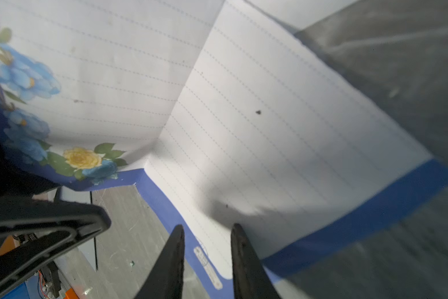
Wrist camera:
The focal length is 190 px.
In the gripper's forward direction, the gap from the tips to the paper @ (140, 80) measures 1.7 centimetres.
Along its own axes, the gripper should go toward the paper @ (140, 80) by 2.9 centimetres left and 6.7 centimetres up.
